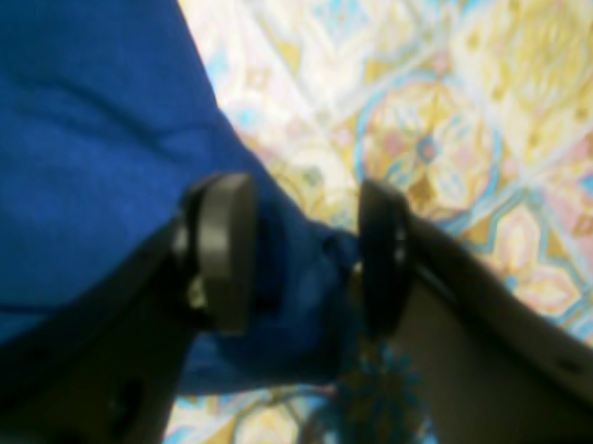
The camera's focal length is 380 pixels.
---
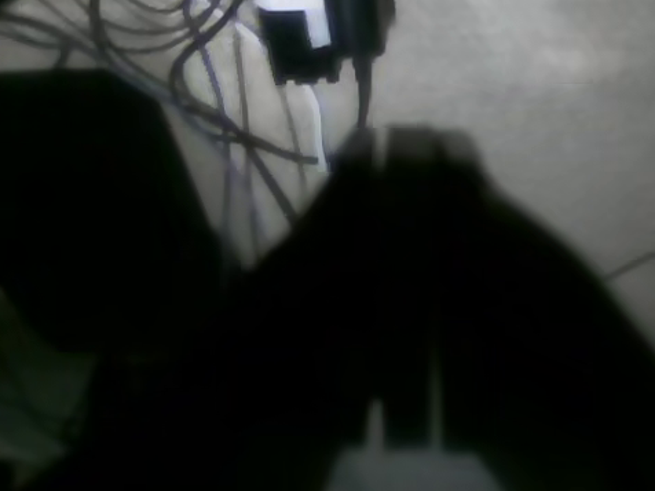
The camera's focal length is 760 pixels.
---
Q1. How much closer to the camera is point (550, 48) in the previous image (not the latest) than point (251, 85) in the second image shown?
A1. 56.4 centimeters

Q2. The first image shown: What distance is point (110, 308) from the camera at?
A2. 6.7 centimeters

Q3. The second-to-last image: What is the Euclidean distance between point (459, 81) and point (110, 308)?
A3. 21.8 centimeters

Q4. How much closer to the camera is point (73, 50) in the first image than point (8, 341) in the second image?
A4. 95.4 centimeters

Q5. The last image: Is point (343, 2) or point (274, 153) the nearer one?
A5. point (343, 2)

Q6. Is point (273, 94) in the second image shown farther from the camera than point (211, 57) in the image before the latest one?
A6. yep

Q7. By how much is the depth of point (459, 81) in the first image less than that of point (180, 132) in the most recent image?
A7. 62.4 centimeters

